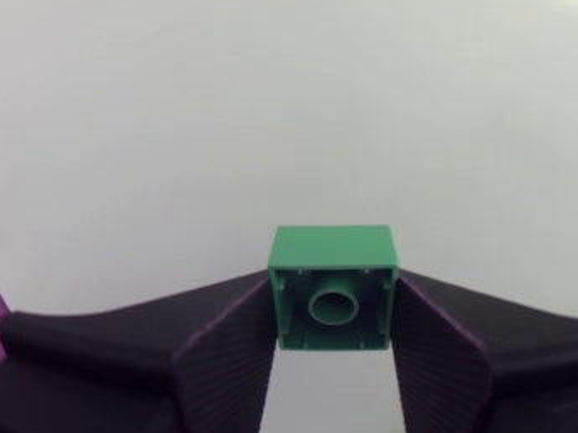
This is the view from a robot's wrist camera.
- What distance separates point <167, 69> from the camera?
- Around 15.0 cm.
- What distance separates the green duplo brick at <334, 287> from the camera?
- Around 9.4 cm.
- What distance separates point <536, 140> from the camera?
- Around 13.3 cm.
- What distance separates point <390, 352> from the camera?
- Around 16.2 cm.
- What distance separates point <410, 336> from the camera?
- Around 8.0 cm.
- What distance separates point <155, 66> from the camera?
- Around 15.0 cm.
